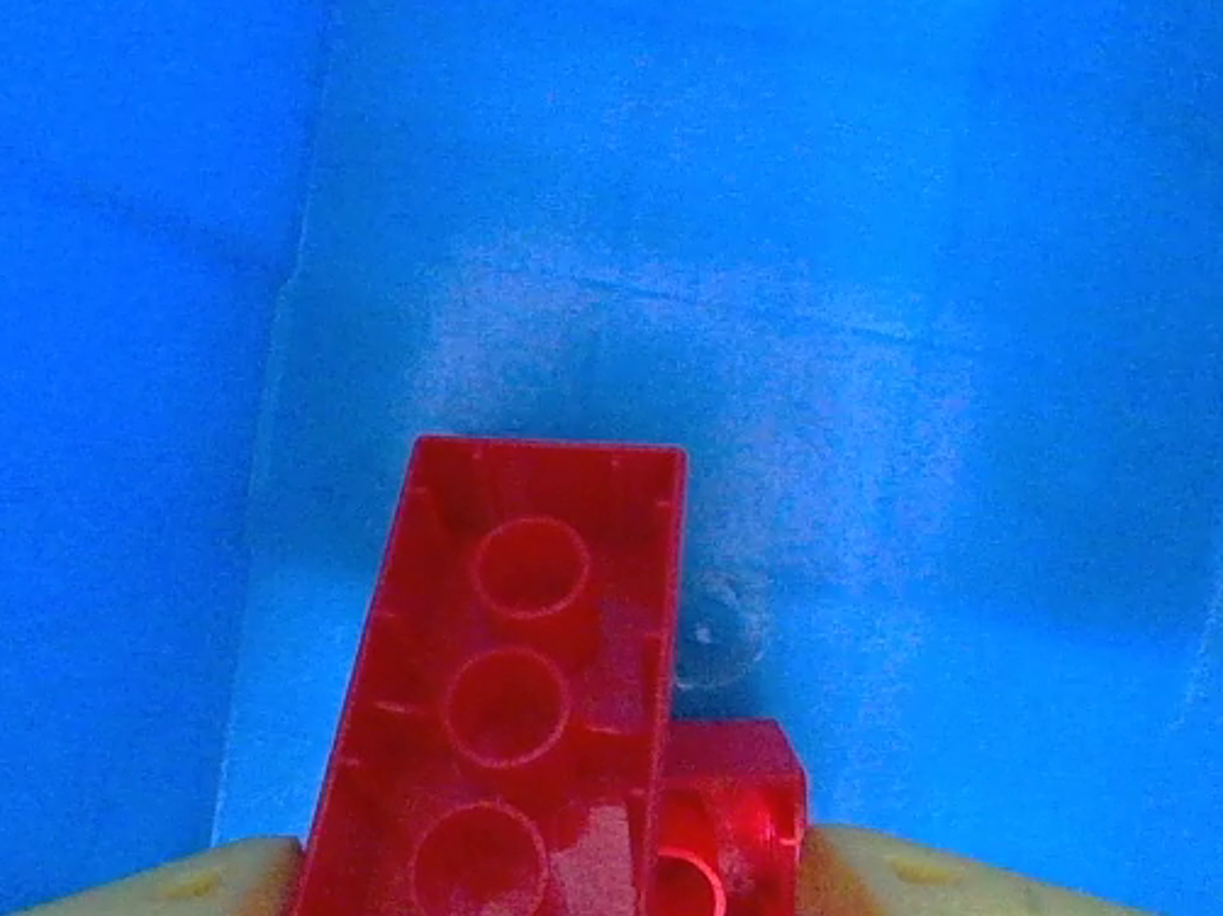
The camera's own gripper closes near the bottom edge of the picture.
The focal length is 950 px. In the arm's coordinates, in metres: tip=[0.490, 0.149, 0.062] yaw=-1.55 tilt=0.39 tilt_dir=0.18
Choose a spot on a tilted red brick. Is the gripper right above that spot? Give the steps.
Tilted red brick: pixel (495, 763)
Where the gripper would land: (554, 877)
Offset right in the image ≈ -0.005 m
Offset up in the image ≈ 0.014 m
Image right, in the arm's axes = (cos(yaw), sin(yaw)) = (cos(-1.55), sin(-1.55)) = (0.021, -1.000)
Image up, in the arm's axes = (-sin(yaw), cos(yaw)) = (1.000, 0.021)
Move = offset right × image right + offset up × image up = -0.005 × (0.021, -1.000) + 0.014 × (1.000, 0.021) = (0.014, 0.005) m
Target = tip + move = (0.490, 0.149) + (0.014, 0.005) = (0.504, 0.154) m
Length of the move = √(0.014² + 0.005²) = 0.015 m
Lined up (within 0.02 m)? 0.015 < 0.02, so yes
